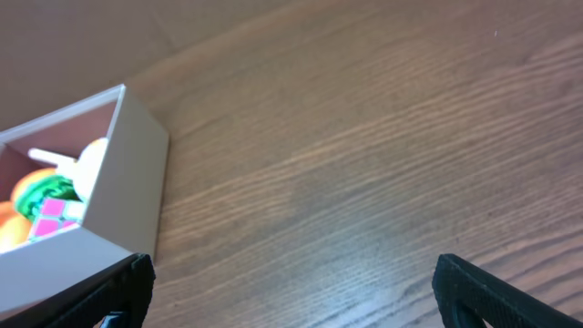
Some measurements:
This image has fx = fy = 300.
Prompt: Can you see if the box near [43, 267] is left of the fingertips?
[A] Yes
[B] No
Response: [A] Yes

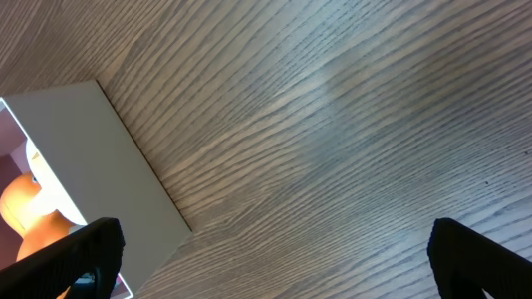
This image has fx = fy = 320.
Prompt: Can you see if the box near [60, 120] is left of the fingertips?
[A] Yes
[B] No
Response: [A] Yes

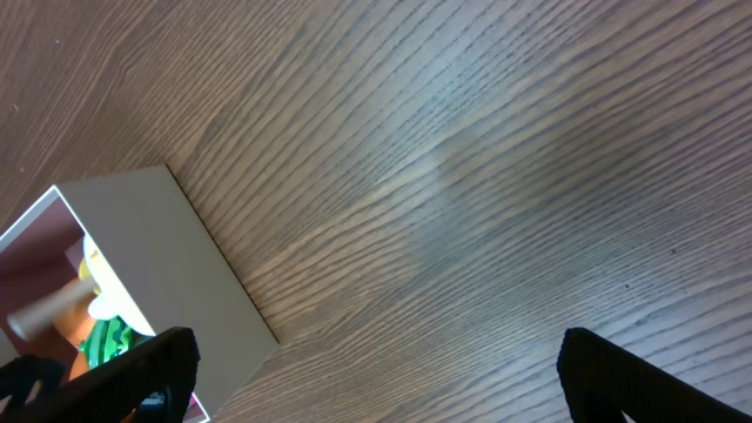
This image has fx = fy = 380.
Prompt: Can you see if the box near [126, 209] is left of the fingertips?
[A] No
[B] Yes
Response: [B] Yes

